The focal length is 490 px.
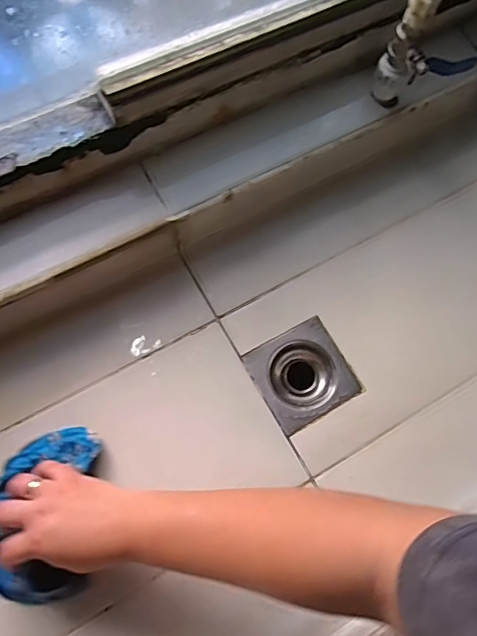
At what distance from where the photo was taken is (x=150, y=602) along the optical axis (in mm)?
471

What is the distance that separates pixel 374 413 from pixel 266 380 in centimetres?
12.2

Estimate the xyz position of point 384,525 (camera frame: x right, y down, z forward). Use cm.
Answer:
(8.9, 12.6, 29.9)

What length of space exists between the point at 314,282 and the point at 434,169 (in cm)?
23.4

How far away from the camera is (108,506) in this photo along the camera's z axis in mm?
418

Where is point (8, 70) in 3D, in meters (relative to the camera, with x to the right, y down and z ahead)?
(-0.190, -0.204, 0.410)

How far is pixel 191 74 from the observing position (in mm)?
494

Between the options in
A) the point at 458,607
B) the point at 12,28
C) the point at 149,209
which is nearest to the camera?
the point at 458,607

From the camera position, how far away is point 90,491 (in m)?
0.435

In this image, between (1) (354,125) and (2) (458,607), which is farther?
(1) (354,125)

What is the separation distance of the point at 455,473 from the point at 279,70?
47.0cm

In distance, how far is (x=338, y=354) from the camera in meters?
0.553

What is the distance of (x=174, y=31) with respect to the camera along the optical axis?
1.508 feet

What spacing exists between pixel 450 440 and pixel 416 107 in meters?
0.390

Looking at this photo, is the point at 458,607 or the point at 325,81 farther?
the point at 325,81

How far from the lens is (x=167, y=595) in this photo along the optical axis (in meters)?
0.471

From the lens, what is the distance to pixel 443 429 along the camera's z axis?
530 millimetres

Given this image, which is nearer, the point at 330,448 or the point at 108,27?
the point at 108,27

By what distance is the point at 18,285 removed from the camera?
49.6 centimetres

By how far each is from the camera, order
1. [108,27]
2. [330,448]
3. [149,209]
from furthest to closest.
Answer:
[149,209], [330,448], [108,27]

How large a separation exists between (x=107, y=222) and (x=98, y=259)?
7.4 cm

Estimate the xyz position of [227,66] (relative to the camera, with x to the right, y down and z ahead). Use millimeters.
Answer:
(-11, -258, 507)

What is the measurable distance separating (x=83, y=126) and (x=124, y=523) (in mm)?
375
